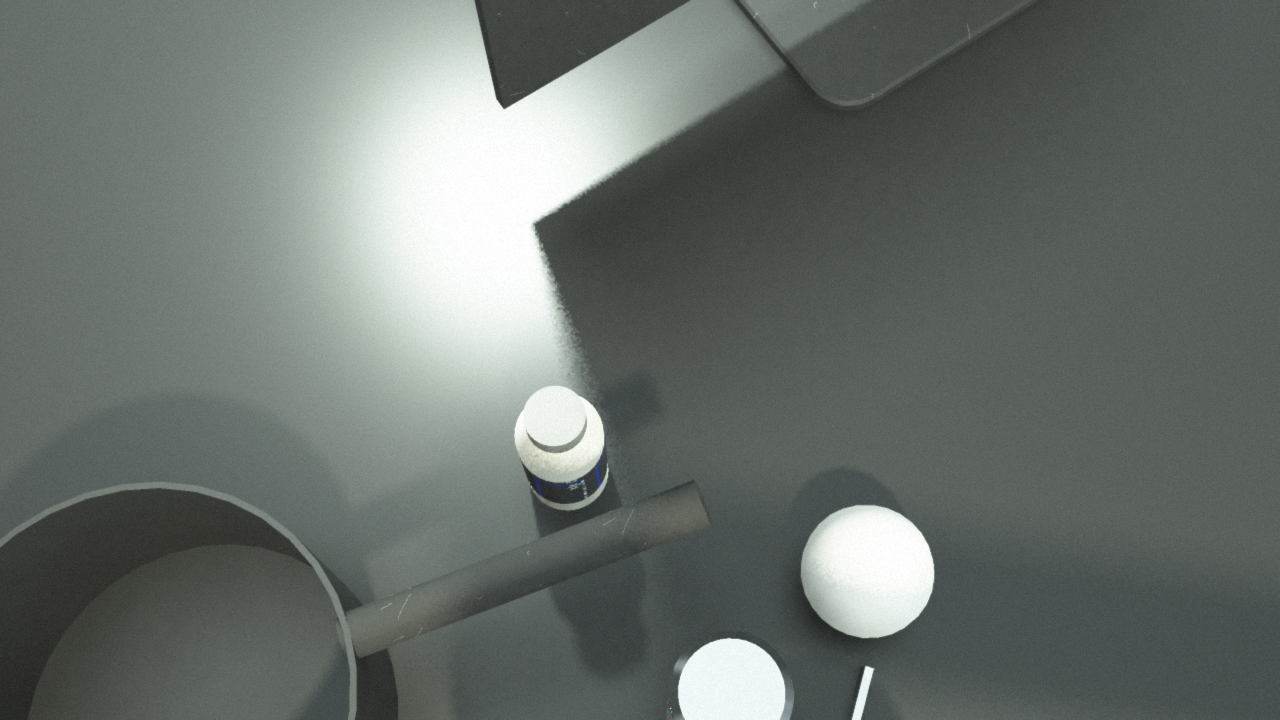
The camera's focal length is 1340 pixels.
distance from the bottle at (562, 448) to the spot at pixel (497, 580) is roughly 3.2 inches
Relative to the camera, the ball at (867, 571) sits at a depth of 25.5 inches.
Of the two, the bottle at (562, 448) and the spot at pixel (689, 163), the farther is the spot at pixel (689, 163).
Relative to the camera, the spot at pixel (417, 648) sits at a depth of 27.6 inches.
